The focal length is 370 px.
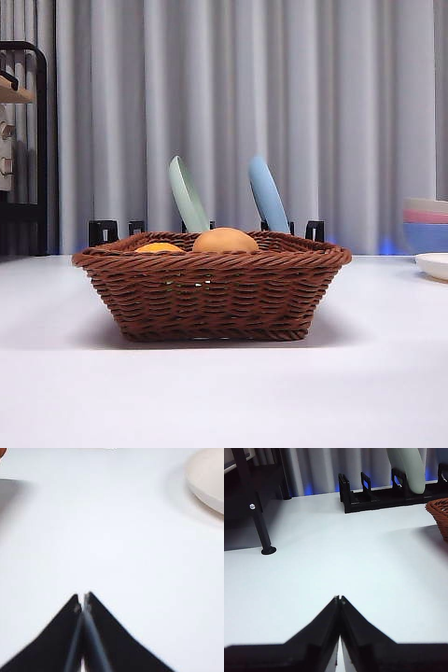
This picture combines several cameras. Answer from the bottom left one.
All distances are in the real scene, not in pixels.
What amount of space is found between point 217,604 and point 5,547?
19.3cm

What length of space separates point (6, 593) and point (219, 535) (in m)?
0.20

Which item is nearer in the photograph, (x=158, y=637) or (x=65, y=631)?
(x=65, y=631)

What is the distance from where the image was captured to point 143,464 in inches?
19.49

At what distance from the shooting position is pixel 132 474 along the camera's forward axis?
472 mm

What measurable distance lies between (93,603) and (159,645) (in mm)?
147

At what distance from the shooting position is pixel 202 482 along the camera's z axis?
1.391 ft

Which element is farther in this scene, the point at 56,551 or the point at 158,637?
the point at 56,551

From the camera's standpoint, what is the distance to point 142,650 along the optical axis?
9.4cm

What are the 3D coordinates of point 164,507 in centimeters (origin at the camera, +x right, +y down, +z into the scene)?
(5.6, -5.6, 40.3)

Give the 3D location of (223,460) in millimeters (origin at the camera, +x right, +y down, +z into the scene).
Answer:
(137, -124, 464)

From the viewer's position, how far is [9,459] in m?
0.52

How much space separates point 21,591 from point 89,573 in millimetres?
58

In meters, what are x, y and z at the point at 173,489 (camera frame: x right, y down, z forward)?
(0.071, -0.082, 0.435)

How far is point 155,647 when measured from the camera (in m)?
0.26

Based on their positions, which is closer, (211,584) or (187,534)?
(211,584)

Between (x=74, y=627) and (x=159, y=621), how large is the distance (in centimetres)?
17.8

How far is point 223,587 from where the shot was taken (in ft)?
0.99

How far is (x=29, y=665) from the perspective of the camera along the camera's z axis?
0.08 m

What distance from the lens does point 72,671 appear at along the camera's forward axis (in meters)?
0.10

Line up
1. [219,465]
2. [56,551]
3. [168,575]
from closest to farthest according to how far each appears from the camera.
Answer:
1. [168,575]
2. [56,551]
3. [219,465]

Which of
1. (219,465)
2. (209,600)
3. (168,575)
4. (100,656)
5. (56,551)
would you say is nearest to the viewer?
(100,656)

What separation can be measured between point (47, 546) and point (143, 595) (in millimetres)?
108
